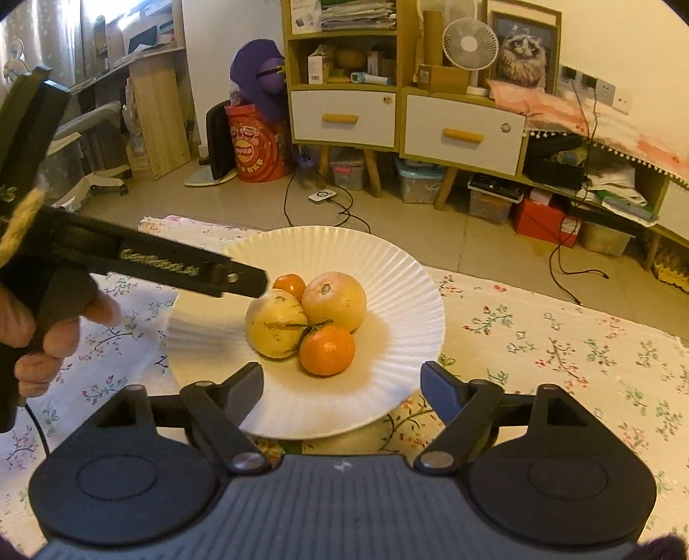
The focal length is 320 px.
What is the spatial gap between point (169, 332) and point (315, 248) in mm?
152

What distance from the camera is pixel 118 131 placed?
1358 millimetres

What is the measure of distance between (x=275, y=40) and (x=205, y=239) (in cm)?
114.7

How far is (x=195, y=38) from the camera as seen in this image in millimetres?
1093

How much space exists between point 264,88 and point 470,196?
83.0cm

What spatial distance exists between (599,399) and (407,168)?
0.96 m

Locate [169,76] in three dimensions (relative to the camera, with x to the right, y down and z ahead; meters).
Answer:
(-0.923, -1.154, 1.236)

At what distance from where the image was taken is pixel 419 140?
2.900 ft

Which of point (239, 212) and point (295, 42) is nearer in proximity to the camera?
point (295, 42)

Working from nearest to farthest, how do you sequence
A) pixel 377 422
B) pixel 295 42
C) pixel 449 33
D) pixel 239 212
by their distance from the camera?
1. pixel 377 422
2. pixel 449 33
3. pixel 295 42
4. pixel 239 212

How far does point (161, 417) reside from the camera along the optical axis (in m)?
0.08

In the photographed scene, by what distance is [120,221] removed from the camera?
114.6 centimetres

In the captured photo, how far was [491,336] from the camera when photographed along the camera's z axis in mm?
250

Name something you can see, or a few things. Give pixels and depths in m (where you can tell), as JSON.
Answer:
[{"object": "floral tablecloth", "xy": [560, 345], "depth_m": 0.238}, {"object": "stemmed tangerine", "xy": [327, 349], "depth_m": 0.208}, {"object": "bigger pale orange fruit", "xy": [336, 302], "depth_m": 0.232}, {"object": "pale yellow round fruit", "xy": [276, 323], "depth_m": 0.213}, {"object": "white ribbed plate", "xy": [388, 267], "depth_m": 0.275}, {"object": "small tangerine", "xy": [291, 284]}]

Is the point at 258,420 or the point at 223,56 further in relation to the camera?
the point at 223,56

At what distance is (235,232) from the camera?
383mm

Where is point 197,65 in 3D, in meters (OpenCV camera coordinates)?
(-0.739, -1.160, 1.208)

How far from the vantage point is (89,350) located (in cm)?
24.5
